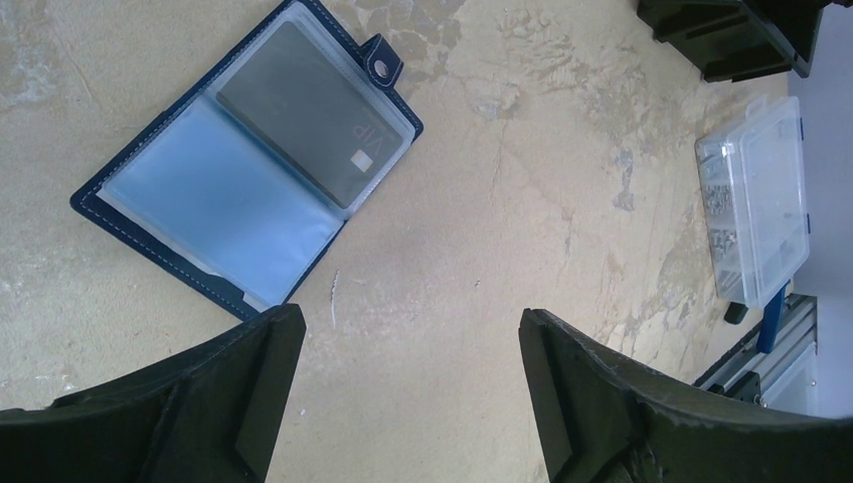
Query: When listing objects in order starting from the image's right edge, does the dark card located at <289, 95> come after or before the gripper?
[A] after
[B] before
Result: A
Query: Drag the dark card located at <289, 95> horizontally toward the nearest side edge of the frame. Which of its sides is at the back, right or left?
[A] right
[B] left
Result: A
